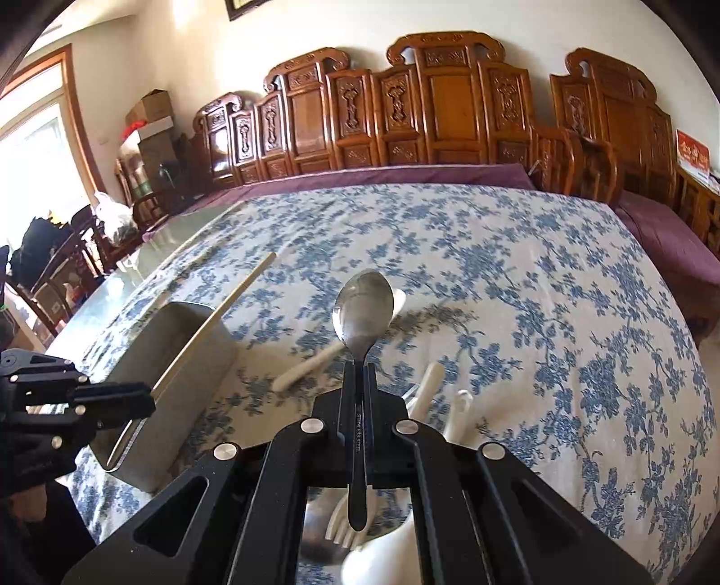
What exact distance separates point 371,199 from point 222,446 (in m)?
0.536

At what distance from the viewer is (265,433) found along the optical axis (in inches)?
8.17

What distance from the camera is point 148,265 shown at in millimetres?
580

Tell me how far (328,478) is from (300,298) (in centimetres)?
28.1

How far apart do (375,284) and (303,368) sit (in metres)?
0.140

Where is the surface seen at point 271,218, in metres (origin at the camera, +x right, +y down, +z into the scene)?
(-0.191, -0.188, 0.570)

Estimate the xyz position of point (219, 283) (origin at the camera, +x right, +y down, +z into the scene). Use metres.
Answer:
(-0.225, -0.033, 0.408)

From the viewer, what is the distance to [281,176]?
4.556 feet

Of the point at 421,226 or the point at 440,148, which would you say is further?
the point at 440,148

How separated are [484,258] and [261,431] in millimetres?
319

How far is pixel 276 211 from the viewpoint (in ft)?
1.960

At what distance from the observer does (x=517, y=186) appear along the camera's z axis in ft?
2.452

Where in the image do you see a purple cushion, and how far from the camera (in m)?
(383, 176), 1.012 m

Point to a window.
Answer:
(32, 135)

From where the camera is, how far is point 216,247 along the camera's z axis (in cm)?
51.9

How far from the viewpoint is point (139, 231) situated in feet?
4.547

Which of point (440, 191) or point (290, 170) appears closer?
point (440, 191)

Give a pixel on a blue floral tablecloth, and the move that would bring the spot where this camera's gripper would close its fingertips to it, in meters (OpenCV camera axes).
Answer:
(518, 279), offset (0.186, -0.065, 0.157)

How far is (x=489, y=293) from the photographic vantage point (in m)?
0.279

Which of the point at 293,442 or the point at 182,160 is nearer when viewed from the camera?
the point at 293,442
